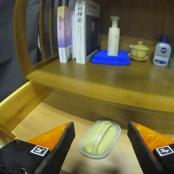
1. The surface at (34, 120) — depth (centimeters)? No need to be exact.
30 centimeters or so.
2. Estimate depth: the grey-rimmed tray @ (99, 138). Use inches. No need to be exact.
It's about 8 inches away.
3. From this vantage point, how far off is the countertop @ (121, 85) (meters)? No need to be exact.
It's roughly 0.25 meters from the lens.
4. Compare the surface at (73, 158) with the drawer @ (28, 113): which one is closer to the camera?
The surface at (73, 158) sits closer.
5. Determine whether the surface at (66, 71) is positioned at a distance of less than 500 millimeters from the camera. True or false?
true
